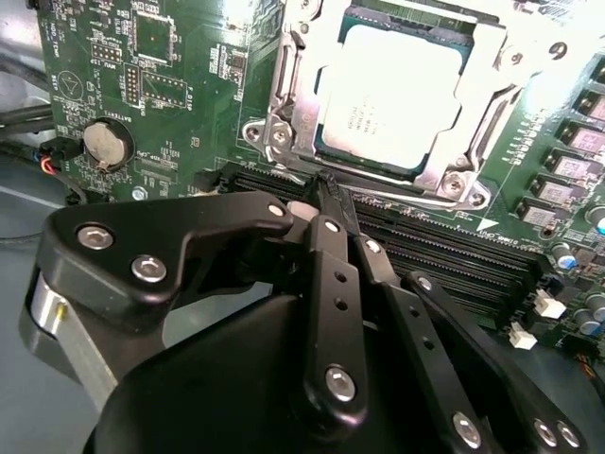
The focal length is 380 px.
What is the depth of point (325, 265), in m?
0.096
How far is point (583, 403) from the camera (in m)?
0.157
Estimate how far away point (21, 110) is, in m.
0.187
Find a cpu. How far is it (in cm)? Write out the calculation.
Position in the image: (393, 94)
Edge pixels: (371, 160), (415, 37)
Apparent size = √((415 − 371)² + (160 − 37)²) = 131 px
Physical size ≈ 4.4 cm
Depth = focal length × physical size ÷ apparent size = 380 × 4.4 ÷ 131 = 12.8 cm
